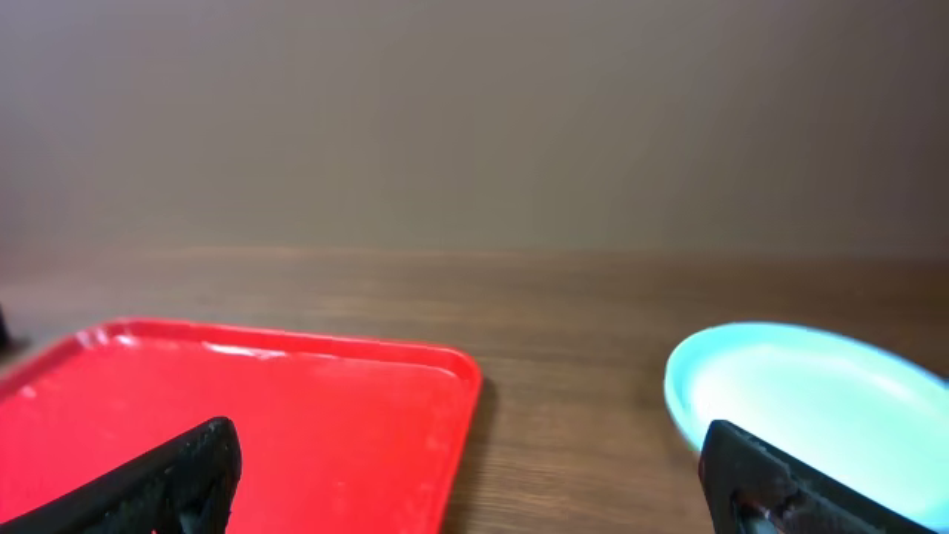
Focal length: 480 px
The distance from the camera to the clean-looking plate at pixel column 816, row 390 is 360mm.
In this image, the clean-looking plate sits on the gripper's right.
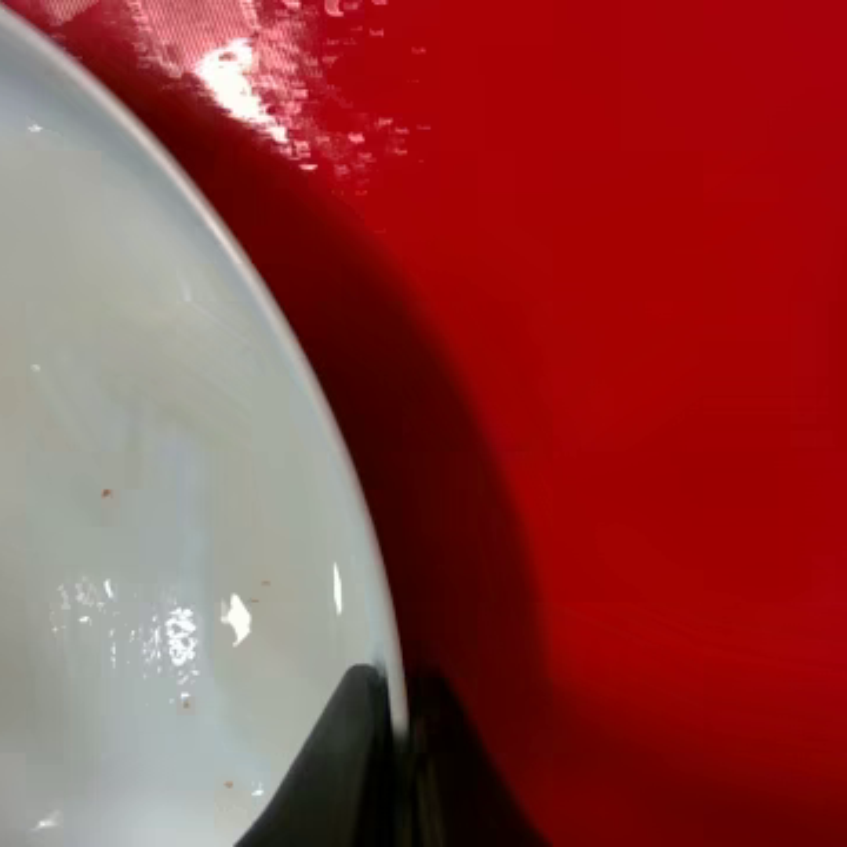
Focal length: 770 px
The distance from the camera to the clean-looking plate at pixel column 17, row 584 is 121mm.
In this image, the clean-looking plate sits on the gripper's left.
